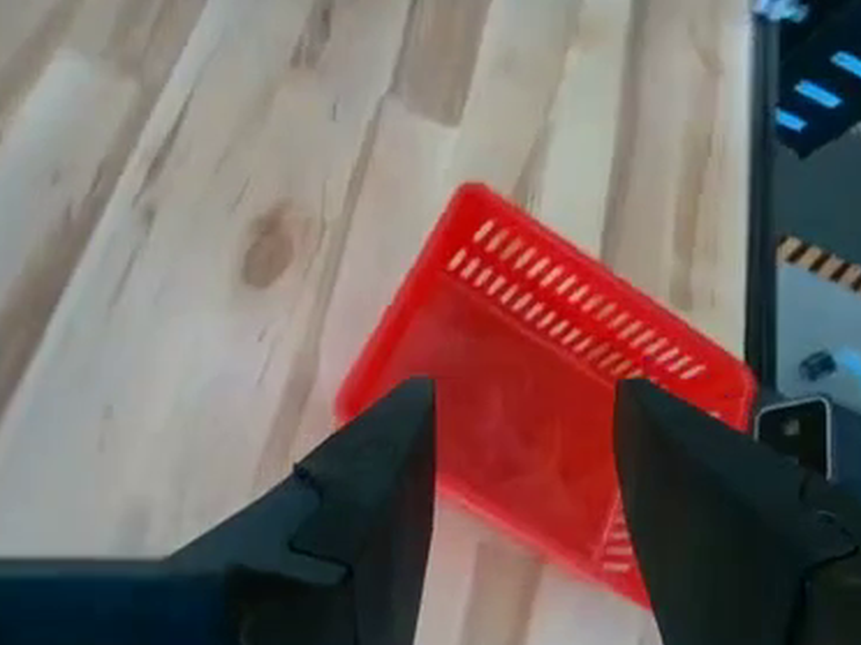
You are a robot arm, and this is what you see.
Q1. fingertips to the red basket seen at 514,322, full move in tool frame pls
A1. Right: 10 mm, down: 80 mm, forward: 226 mm

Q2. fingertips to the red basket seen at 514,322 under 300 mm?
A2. Yes

